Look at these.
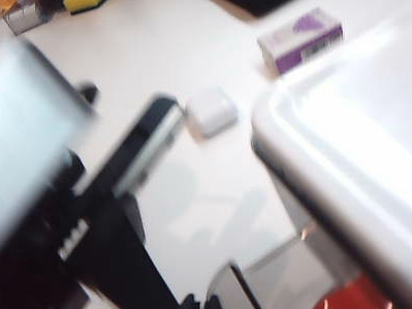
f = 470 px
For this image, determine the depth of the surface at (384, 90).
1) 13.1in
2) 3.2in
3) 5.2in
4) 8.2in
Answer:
3)
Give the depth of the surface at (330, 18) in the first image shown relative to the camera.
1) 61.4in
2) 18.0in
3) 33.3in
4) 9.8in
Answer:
2)
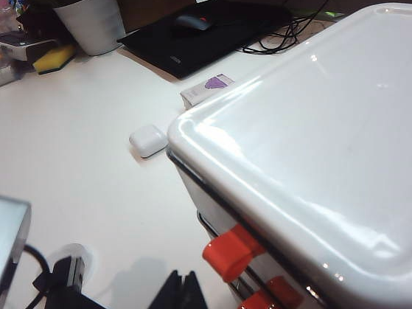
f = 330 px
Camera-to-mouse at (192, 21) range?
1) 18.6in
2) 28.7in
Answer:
2)
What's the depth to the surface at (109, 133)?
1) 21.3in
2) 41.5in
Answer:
1)
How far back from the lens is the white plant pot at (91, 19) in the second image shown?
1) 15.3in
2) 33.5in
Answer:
2)
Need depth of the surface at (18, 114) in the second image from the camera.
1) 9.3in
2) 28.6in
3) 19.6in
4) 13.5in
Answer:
2)
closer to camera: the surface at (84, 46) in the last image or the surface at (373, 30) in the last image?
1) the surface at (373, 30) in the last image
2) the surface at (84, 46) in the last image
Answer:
1)
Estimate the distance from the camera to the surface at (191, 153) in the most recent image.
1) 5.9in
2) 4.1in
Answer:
1)
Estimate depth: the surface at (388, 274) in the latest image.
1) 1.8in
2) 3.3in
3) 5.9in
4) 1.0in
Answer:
2)
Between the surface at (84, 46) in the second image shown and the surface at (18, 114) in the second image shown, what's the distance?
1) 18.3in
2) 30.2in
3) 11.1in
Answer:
3)
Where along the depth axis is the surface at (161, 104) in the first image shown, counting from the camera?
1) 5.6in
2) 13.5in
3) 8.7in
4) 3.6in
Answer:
3)
